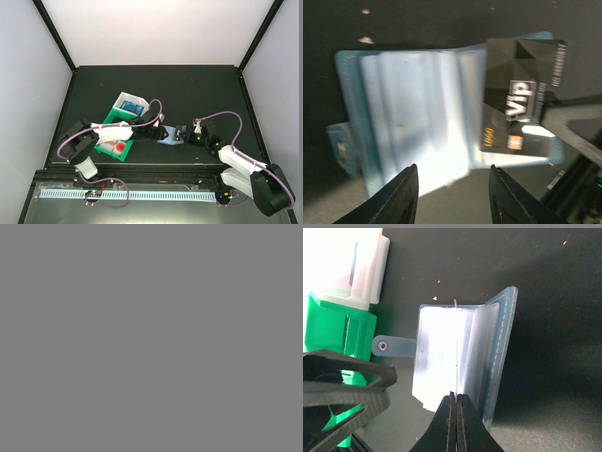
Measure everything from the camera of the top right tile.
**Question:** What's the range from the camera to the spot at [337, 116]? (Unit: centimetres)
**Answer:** ~10.7 cm.

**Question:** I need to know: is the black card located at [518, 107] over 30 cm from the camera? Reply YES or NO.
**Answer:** NO.

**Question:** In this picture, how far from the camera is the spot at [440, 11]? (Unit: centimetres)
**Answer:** ~14.2 cm.

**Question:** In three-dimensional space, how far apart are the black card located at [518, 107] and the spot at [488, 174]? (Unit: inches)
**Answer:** ~3.1 in.

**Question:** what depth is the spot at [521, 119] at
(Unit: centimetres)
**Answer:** ~13.5 cm.

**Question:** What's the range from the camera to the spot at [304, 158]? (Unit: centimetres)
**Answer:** ~9.9 cm.

